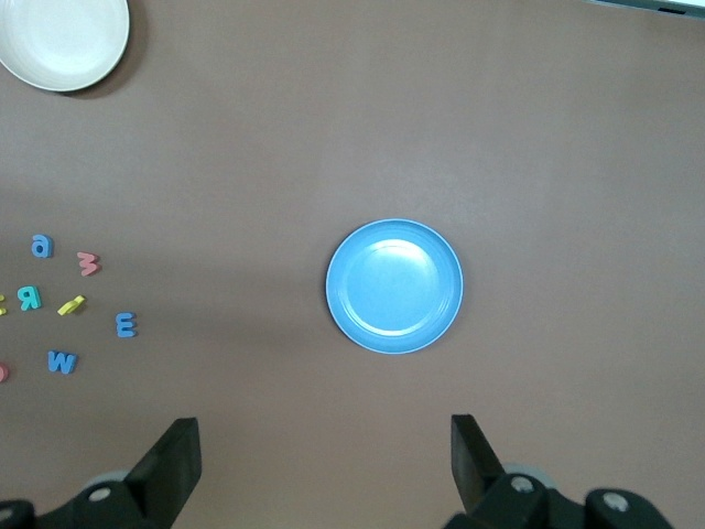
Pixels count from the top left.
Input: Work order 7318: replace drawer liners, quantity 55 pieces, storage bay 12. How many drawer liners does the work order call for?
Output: 55 pieces
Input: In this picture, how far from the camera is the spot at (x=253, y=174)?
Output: The camera is 620 millimeters from the spot at (x=253, y=174).
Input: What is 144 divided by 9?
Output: 16
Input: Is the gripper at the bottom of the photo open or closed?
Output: The gripper is open, with its two fingers spread apart.
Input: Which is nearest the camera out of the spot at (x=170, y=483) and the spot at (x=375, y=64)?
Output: The spot at (x=170, y=483), it seems.
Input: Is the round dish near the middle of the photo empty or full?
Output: Empty
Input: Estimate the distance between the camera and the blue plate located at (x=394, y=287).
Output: Its depth is about 631 millimeters.
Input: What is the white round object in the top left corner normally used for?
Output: Serving food
